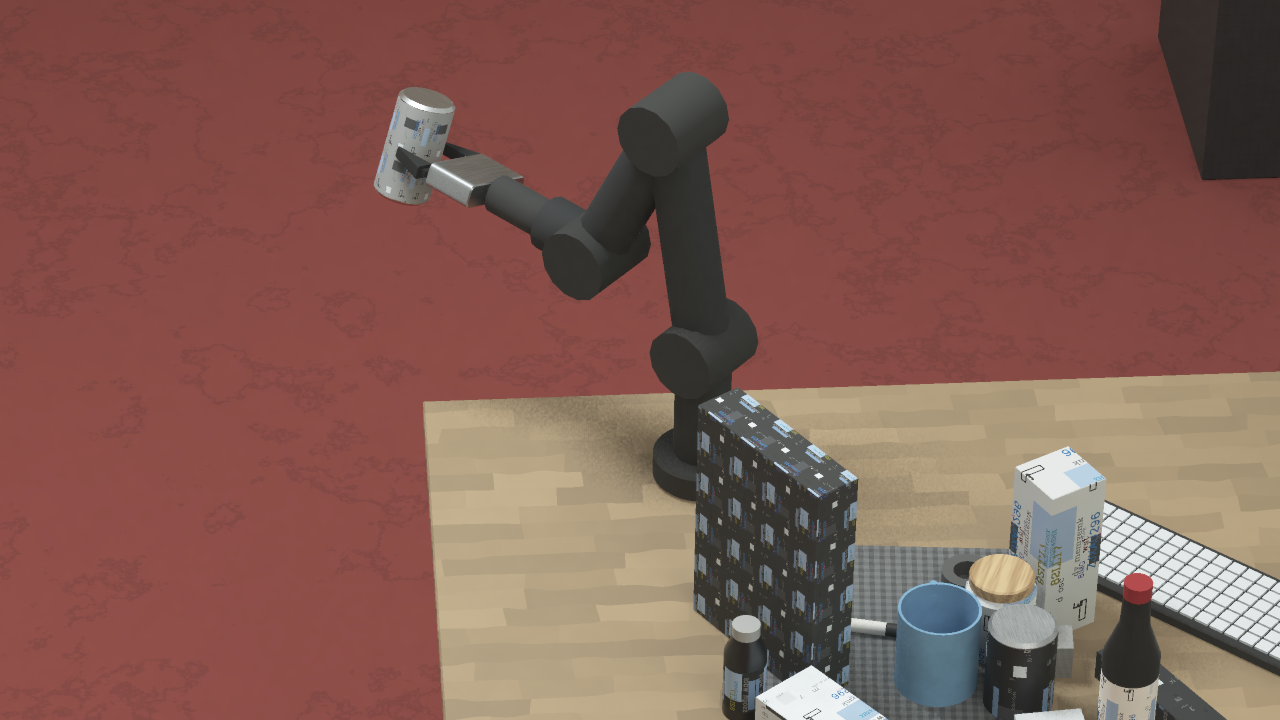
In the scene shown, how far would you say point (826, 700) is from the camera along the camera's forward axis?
16.411ft

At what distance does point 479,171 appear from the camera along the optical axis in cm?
540.5

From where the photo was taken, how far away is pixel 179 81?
7265 mm

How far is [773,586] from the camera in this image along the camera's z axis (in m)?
5.07

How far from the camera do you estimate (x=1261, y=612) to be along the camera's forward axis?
5.21 metres

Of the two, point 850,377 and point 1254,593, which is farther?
point 850,377

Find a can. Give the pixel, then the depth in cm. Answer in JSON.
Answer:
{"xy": [417, 137], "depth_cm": 542.1}

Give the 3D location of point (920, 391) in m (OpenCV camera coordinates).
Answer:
(0.324, 0.036, 5.556)

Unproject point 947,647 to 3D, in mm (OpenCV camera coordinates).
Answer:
(323, 302, 5051)

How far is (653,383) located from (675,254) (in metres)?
1.43

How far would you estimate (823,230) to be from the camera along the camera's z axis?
696.4 centimetres

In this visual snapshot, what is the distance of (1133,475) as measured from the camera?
17.819 feet

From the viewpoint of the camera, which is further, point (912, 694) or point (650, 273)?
point (650, 273)

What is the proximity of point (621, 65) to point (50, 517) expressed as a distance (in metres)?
1.36

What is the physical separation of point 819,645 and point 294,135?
229.3cm

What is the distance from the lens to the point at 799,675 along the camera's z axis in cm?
503.5

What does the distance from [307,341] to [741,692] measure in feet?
5.94

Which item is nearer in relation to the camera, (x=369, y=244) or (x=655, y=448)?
(x=655, y=448)
